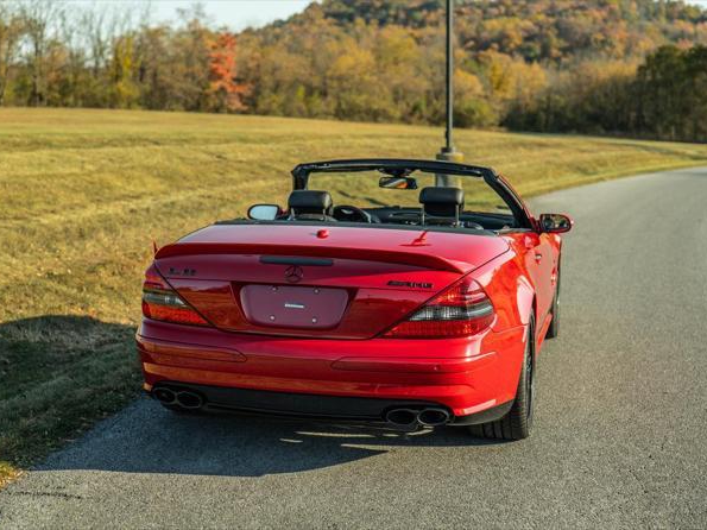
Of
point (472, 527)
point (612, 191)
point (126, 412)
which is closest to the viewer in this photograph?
point (472, 527)

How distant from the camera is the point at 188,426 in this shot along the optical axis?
4.79 metres

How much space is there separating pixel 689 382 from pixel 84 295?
5686 millimetres

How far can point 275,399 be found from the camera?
399 cm

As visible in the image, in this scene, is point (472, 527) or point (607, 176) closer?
point (472, 527)

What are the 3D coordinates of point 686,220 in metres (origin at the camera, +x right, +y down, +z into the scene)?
(6.27, -0.84, 16.93)

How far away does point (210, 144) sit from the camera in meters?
27.5

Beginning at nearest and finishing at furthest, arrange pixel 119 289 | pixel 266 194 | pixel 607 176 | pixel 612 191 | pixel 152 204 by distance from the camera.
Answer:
pixel 119 289 < pixel 152 204 < pixel 266 194 < pixel 612 191 < pixel 607 176

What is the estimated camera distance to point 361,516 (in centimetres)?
363

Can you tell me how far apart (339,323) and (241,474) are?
32.8 inches

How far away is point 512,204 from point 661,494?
7.26 feet

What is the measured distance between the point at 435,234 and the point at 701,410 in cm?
203

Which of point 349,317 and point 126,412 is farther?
point 126,412

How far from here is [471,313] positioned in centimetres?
395

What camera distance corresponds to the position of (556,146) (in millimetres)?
47067

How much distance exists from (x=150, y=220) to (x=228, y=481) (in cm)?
1019

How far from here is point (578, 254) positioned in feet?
39.7

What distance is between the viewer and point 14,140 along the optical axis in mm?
21192

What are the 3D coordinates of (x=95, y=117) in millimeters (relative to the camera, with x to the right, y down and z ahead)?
(-11662, -6691, 40555)

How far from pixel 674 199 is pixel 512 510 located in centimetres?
1999

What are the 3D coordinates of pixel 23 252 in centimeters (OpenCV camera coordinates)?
(-382, -14, 1038)

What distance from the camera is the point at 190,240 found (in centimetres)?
435

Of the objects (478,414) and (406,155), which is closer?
(478,414)
